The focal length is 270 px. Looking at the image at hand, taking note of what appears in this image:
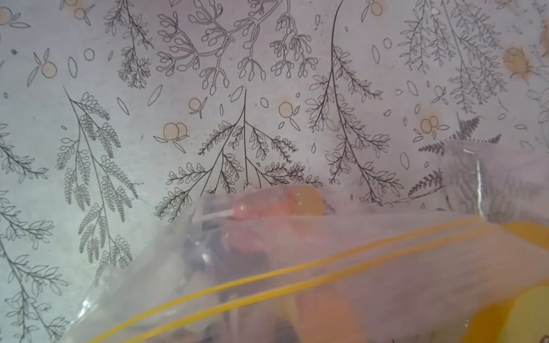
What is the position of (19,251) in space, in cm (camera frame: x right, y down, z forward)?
(-13.4, 3.9, 12.6)

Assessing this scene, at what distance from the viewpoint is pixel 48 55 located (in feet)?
0.463

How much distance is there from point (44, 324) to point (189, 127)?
12.4cm

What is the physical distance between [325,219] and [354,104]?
0.071 metres

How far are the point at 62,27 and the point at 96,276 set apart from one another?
13.1 centimetres

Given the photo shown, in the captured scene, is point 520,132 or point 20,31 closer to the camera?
point 20,31

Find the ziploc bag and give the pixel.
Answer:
[283,284]

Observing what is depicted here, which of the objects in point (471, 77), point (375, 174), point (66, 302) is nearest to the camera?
point (66, 302)

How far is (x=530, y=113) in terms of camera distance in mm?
207

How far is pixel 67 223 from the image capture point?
0.133 m

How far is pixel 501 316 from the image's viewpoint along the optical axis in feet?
0.458

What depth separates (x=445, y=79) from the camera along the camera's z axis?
0.642ft

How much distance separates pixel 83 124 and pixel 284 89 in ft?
0.387

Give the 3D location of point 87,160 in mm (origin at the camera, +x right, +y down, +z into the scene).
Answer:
(-103, -6, 139)

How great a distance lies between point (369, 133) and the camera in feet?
0.588

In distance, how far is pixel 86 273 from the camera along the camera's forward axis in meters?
0.132

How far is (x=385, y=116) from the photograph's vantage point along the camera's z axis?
7.20 inches

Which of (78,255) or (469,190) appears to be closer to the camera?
(78,255)
